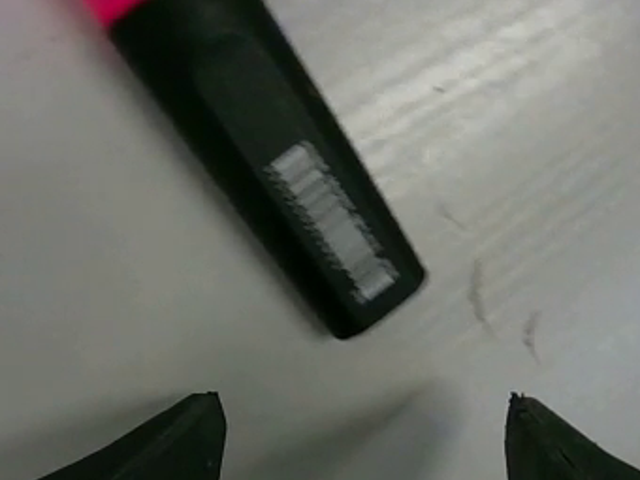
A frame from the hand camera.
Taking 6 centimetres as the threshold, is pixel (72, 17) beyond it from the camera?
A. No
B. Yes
B
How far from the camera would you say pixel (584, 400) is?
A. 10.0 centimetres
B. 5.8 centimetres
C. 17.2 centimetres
C
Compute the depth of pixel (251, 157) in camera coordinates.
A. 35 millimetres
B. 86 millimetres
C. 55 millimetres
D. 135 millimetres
D
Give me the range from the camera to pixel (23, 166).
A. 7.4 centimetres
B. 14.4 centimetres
B
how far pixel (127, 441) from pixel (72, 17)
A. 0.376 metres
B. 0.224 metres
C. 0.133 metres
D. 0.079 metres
D
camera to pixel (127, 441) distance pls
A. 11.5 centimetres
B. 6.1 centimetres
A
